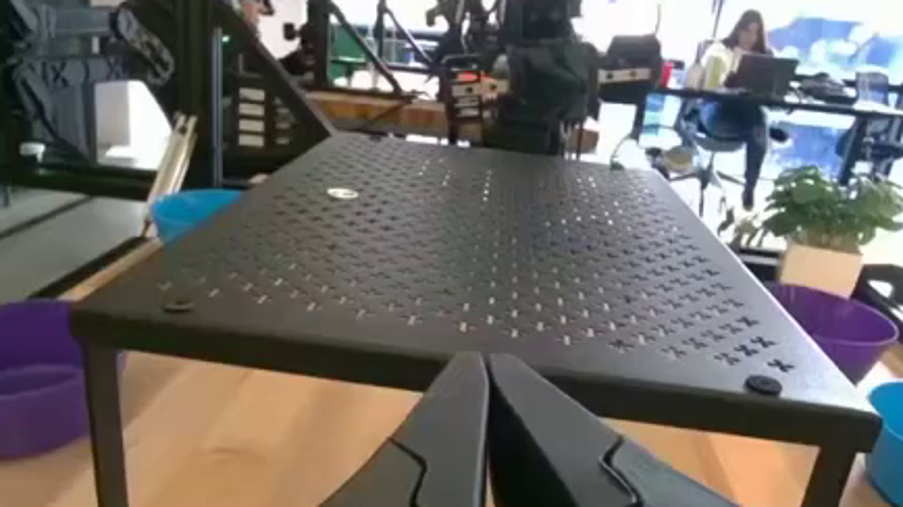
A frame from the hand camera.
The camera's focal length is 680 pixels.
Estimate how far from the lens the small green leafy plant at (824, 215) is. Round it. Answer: About 0.62 m
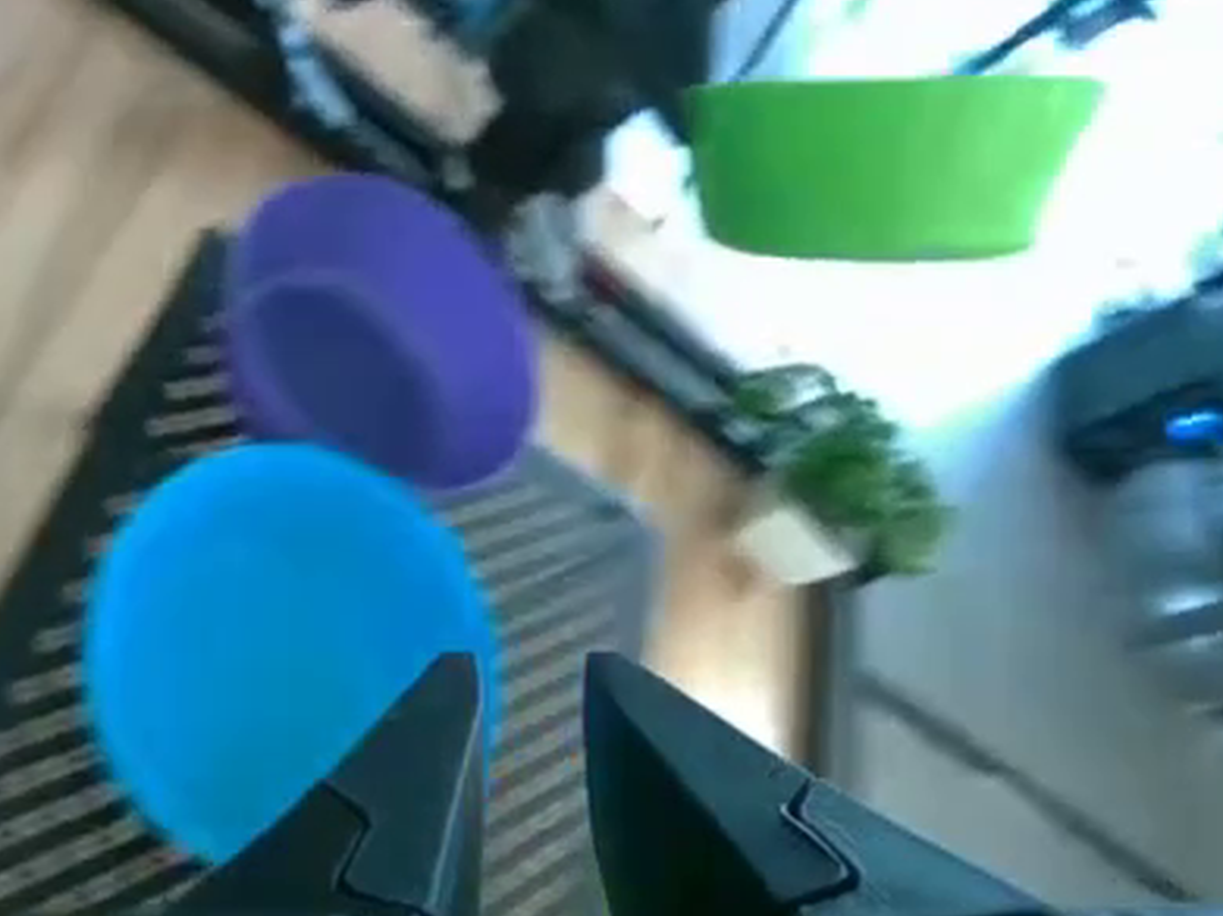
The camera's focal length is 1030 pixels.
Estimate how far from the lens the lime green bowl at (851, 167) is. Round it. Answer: About 0.26 m
